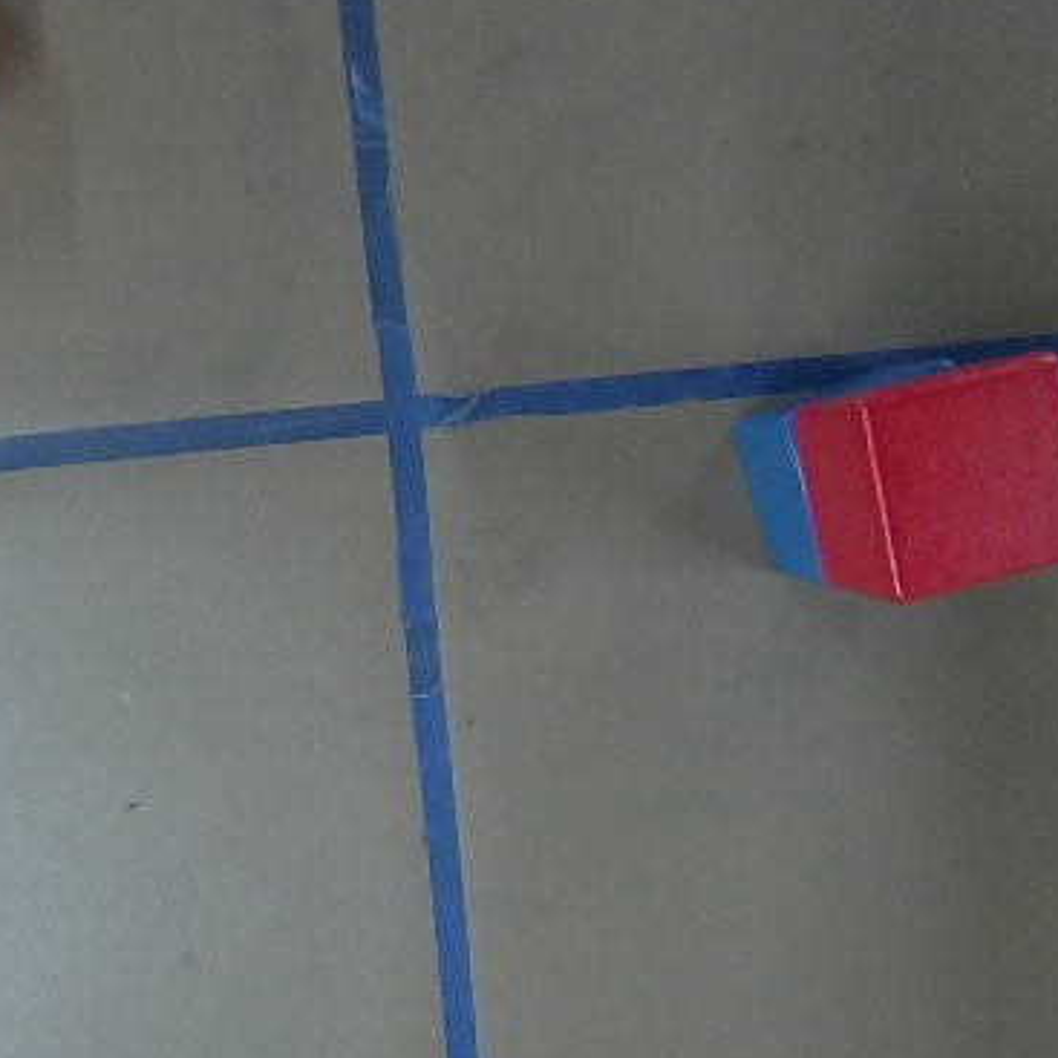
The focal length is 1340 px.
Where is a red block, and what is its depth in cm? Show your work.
Location: (944, 485)
Edge pixels: (924, 378), (967, 587)
Span in the image = √((967 - 924)² + (587 - 378)²) = 213 px
True span ≈ 5.0 cm
Depth = focal length · true span / span in the image = 1340 · 5.0 / 213 = 31.5 cm
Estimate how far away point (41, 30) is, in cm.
37.2
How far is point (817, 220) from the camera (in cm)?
39.3
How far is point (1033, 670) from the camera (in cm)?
41.9
